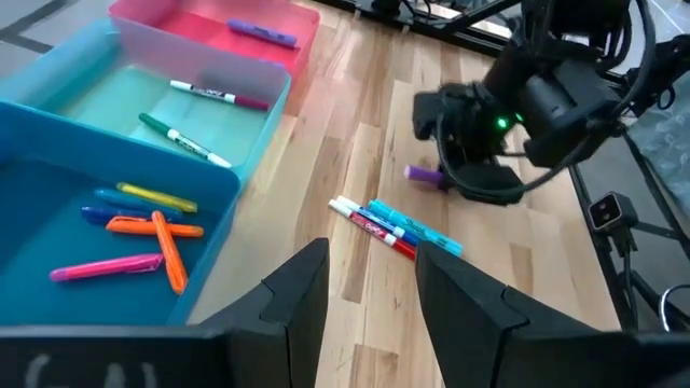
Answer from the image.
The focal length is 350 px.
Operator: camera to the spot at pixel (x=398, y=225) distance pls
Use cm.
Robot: around 41.6 centimeters
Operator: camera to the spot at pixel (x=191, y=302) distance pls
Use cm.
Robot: around 30.5 centimeters
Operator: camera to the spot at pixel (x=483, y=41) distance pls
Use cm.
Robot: around 76.4 centimeters
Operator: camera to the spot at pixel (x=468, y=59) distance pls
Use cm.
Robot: around 73.4 centimeters
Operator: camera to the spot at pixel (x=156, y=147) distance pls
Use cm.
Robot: around 33.2 centimeters
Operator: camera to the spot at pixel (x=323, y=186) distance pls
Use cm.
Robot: around 43.9 centimeters
